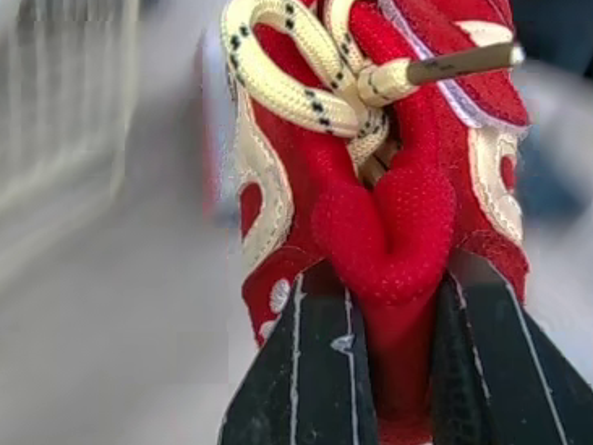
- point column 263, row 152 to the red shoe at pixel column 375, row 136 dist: 1.9 cm
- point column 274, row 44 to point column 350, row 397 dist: 5.4 cm
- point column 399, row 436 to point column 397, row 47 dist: 5.5 cm
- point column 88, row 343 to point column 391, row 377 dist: 19.0 cm
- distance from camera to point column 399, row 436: 8.7 cm
